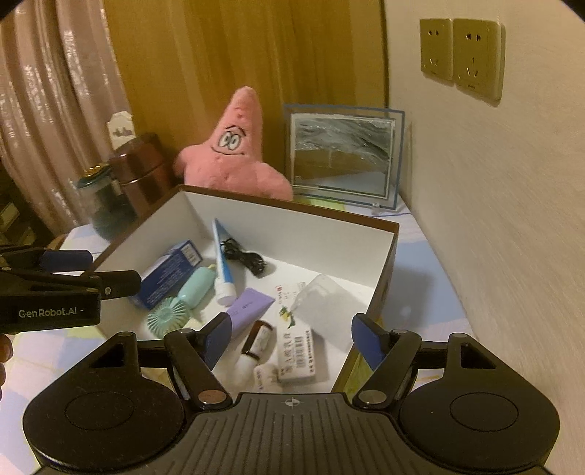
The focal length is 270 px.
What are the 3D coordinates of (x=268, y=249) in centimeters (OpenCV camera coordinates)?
(-3.4, -0.6, 41.2)

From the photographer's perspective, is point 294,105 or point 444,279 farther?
point 294,105

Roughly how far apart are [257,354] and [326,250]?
0.156 m

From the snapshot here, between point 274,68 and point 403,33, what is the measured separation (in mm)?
236

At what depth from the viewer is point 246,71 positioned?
0.407 m

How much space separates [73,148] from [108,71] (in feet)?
1.727

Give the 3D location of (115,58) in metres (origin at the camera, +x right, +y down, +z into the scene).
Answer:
(-0.336, -0.374, 0.340)

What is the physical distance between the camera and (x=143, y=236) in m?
0.373

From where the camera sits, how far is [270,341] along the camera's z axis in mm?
321

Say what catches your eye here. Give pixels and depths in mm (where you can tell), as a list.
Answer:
- white medicine box [296,339]: 294 mm
- black cable [245,255]
- purple pack [248,307]: 353 mm
- dark jar [106,204]: 477 mm
- teal hand fan [175,311]: 337 mm
- pink star plush [234,154]: 426 mm

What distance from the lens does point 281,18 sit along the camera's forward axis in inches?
13.37

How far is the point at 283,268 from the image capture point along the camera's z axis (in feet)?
1.336

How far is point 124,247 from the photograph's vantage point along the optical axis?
1.136 feet

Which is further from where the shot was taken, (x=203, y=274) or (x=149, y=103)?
(x=149, y=103)

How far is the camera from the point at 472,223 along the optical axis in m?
0.278

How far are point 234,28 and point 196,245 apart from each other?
40.2 centimetres

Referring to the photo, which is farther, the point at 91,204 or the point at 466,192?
the point at 91,204

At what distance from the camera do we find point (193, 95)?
16.81 inches
